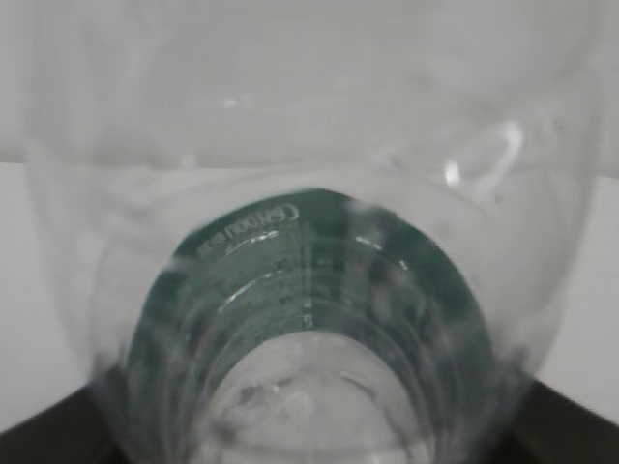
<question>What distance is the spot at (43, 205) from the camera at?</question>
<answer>0.393 meters or so.</answer>
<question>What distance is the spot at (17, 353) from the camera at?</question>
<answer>0.275 meters or so.</answer>
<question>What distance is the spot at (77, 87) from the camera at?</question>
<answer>0.402 meters or so.</answer>
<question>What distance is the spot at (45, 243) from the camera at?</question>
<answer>0.358 meters or so.</answer>
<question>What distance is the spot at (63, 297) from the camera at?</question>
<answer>0.313 meters or so.</answer>
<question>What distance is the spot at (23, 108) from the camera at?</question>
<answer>0.426 meters or so.</answer>
